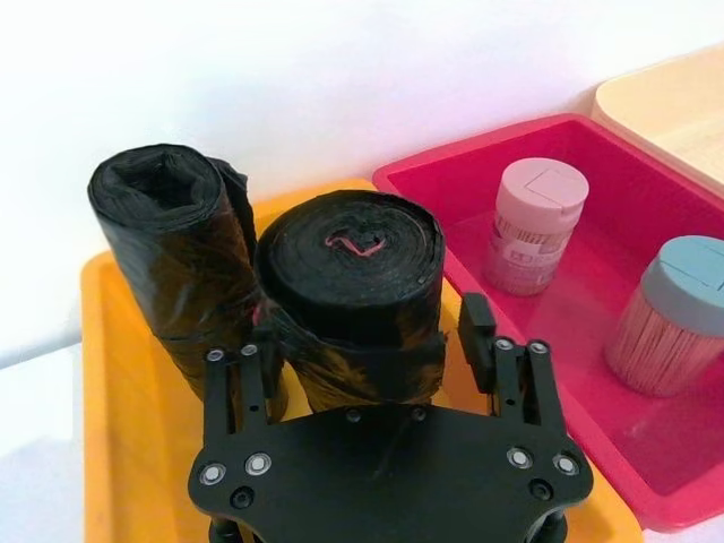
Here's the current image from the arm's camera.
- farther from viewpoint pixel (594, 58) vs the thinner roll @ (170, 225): pixel (594, 58)
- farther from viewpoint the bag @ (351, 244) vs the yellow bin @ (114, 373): the yellow bin
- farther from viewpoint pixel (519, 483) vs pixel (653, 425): pixel (653, 425)
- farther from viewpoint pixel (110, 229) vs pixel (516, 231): pixel (516, 231)
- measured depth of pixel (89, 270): 24 cm
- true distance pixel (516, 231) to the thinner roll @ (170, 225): 22 cm
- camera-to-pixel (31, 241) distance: 23 cm
